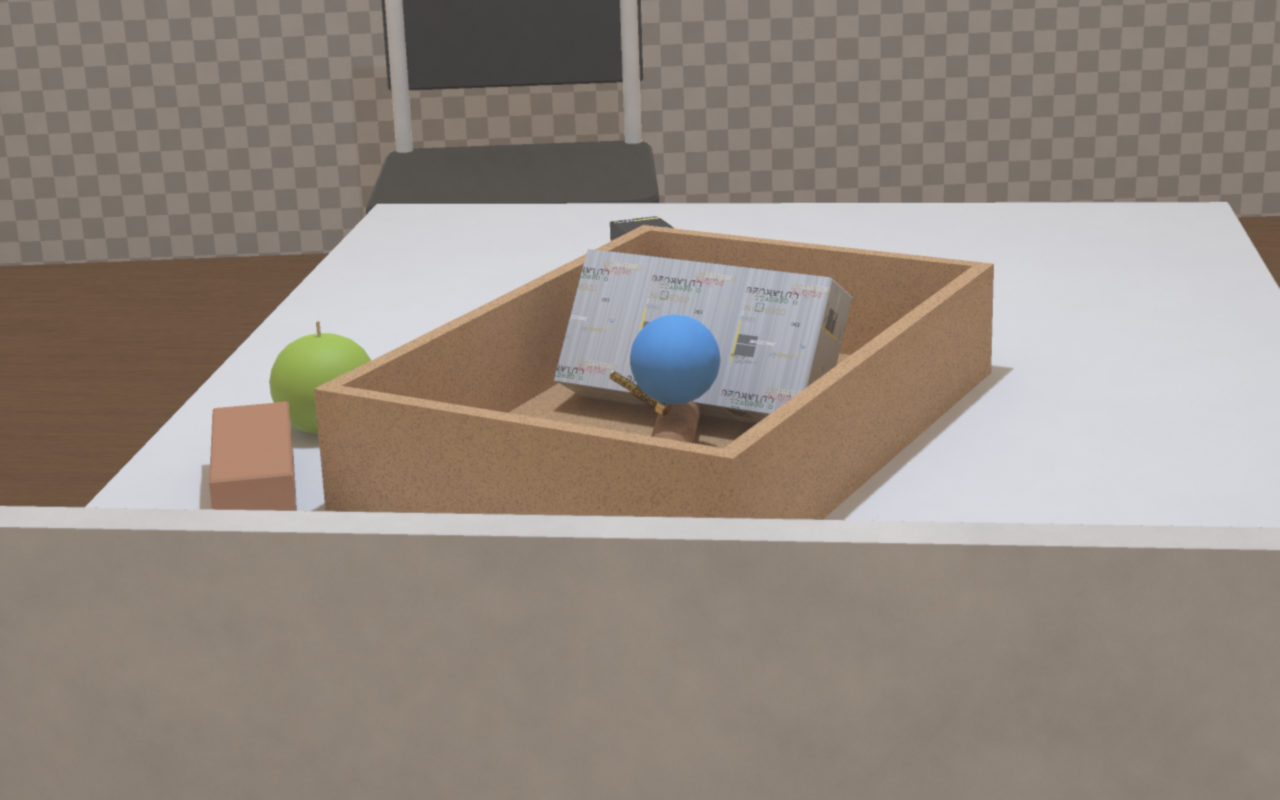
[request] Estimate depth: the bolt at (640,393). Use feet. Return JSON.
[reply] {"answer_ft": 4.0}
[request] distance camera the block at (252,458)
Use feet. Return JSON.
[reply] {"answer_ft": 3.8}
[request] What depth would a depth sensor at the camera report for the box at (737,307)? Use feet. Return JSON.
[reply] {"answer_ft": 4.1}
